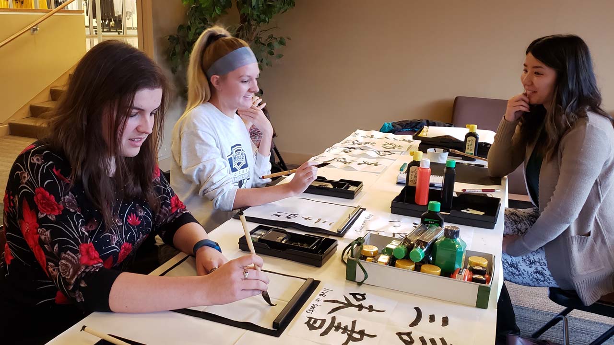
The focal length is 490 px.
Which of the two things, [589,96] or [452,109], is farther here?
[452,109]

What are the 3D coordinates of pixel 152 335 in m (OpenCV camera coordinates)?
(-0.30, 0.32, 0.94)

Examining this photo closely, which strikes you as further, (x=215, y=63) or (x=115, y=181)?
(x=215, y=63)

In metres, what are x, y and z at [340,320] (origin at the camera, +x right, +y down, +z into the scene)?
(0.07, 0.31, 1.01)

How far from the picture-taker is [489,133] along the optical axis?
302 cm

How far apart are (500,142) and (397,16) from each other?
8.36ft

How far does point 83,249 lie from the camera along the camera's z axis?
1.05 m

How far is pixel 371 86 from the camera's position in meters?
4.66

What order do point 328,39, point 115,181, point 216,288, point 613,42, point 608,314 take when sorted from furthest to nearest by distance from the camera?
point 328,39 > point 613,42 > point 608,314 > point 115,181 > point 216,288

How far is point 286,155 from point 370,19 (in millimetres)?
1615

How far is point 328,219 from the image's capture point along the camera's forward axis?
1550 millimetres

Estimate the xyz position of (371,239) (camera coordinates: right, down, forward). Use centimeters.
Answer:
(17, 18, 129)

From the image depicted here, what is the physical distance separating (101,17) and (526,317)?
11.4ft

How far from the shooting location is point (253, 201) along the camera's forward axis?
1.67m

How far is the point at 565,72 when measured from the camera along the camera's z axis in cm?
182

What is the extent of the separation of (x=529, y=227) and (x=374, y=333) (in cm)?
130

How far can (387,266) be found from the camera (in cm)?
112

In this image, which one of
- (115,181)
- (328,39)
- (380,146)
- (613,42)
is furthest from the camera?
(328,39)

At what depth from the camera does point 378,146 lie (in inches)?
110

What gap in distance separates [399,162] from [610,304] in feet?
3.57

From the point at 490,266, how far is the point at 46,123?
1.11m

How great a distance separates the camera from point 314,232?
1462 mm

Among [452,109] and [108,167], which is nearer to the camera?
[108,167]
